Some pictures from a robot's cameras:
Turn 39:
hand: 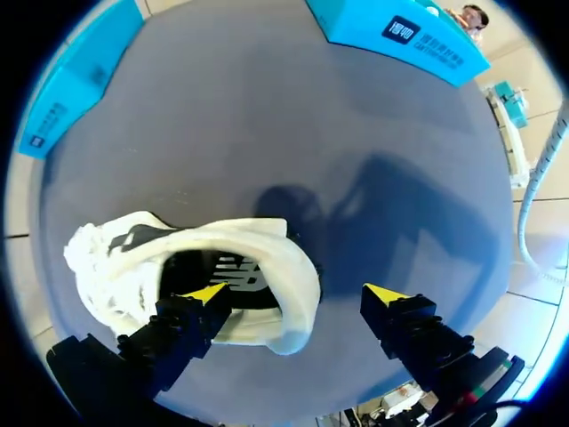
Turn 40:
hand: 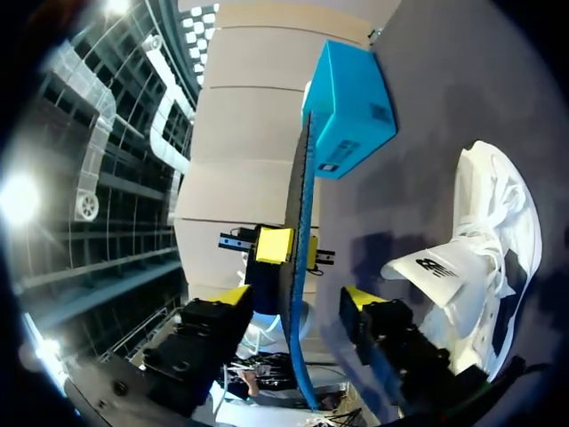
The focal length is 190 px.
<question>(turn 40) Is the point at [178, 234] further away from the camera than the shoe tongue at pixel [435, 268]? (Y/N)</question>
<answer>Y.</answer>
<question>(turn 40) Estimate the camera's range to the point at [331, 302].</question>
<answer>Maybe 63.8 centimetres.</answer>
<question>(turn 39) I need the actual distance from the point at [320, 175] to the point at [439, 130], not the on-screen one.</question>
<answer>The distance is about 24.5 centimetres.</answer>
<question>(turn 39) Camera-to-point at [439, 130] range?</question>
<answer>Maybe 22.4 centimetres.</answer>
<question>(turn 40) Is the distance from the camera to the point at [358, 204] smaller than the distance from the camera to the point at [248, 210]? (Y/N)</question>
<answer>Y.</answer>
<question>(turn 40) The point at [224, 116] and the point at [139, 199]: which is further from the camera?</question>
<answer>The point at [139, 199] is further away.</answer>
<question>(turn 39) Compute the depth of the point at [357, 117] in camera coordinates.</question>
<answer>Roughly 19.8 centimetres from the viewpoint.</answer>
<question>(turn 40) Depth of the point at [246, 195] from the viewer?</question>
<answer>Roughly 162.1 centimetres.</answer>
